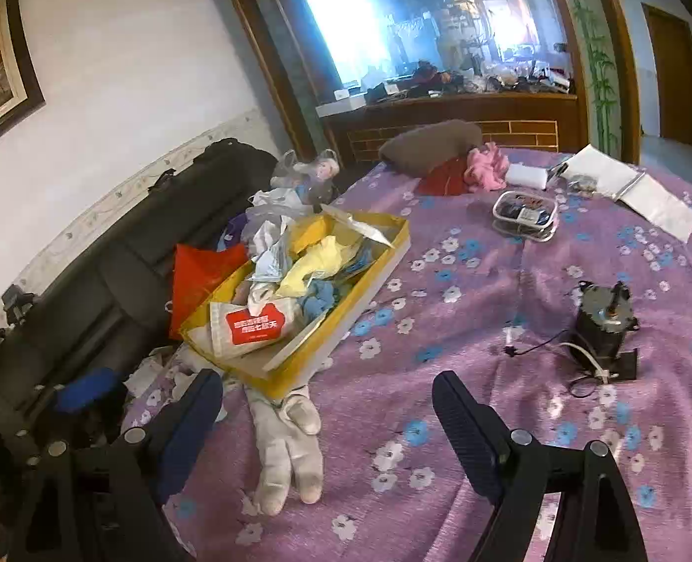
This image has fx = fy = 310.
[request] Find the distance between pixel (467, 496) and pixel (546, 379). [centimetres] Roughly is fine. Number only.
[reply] 12
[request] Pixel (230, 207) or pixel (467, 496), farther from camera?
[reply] pixel (230, 207)
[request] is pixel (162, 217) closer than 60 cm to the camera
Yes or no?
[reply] no
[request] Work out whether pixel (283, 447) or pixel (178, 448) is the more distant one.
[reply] pixel (283, 447)
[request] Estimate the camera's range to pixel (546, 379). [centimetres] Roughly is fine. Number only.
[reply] 22
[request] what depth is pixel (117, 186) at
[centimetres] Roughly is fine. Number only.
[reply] 104
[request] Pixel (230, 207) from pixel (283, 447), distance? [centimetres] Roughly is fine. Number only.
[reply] 125
